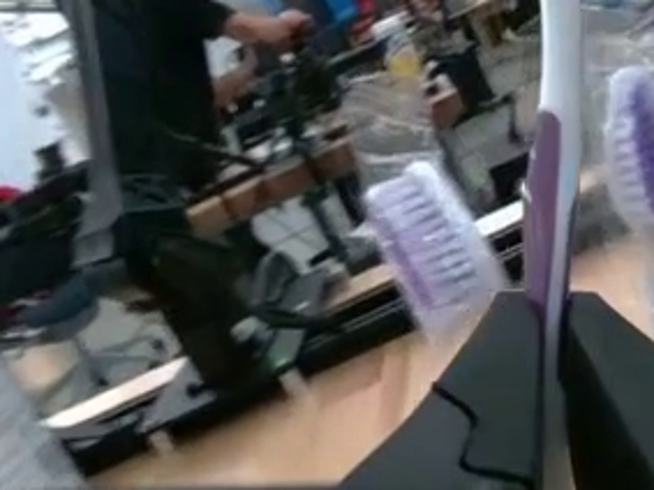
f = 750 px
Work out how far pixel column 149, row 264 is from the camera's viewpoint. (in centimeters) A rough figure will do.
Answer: 55 centimeters from the camera.
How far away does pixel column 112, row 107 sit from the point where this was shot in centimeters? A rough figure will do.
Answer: 56 centimeters.
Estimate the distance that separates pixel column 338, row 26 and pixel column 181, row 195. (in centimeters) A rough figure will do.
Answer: About 275 centimeters apart.
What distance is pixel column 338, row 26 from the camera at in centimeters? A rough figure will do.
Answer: Looks like 319 centimeters.
